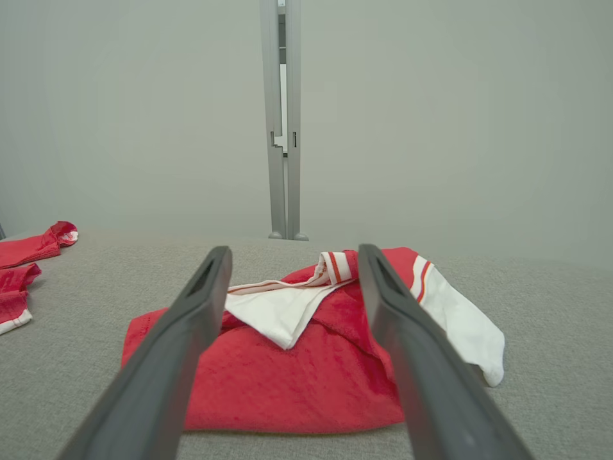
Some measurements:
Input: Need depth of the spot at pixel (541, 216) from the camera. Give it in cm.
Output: 73.9 centimetres
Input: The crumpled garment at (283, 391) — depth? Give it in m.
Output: 0.224 metres
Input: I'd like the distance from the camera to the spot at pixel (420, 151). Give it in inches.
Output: 28.5 inches
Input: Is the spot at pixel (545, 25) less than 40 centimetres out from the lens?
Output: nope
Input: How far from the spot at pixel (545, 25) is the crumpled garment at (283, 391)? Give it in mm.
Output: 776 millimetres
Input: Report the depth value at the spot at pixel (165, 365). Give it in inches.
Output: 2.6 inches
